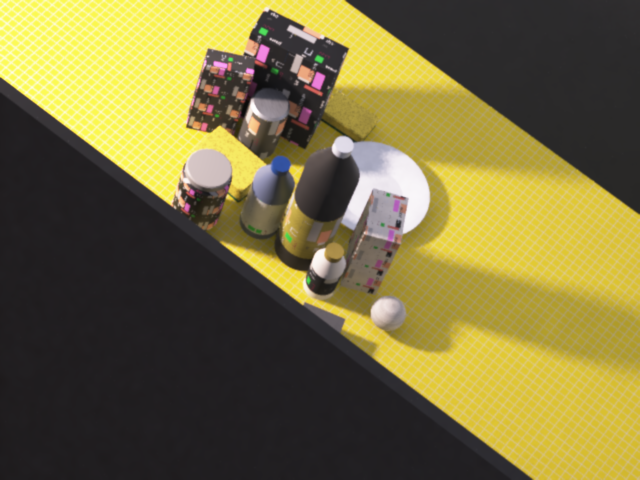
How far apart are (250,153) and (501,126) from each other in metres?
0.477

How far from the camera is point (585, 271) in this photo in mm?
3690

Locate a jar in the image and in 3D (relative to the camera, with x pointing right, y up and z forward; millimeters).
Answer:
[203,187], at (-184, 83, 3444)

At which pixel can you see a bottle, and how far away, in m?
(267, 199), 3.477 m

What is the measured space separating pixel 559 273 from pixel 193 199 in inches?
25.58

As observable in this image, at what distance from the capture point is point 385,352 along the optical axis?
3.519m

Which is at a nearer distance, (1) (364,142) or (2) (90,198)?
(2) (90,198)

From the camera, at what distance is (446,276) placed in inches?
142.57

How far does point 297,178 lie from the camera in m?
3.656

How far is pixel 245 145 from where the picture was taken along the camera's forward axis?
3.635 m

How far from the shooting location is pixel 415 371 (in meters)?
3.513

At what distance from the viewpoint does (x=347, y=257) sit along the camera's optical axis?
11.720ft

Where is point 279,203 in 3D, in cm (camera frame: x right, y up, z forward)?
(-6.5, 5.8, 348.7)

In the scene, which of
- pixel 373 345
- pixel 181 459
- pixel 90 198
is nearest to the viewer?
pixel 90 198

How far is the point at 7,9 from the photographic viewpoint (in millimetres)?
3702

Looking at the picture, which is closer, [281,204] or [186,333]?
[186,333]

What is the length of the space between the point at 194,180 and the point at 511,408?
0.630 meters

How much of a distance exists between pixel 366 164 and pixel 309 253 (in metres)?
0.252

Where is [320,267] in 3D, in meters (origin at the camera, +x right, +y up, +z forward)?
(0.001, -0.044, 3.475)
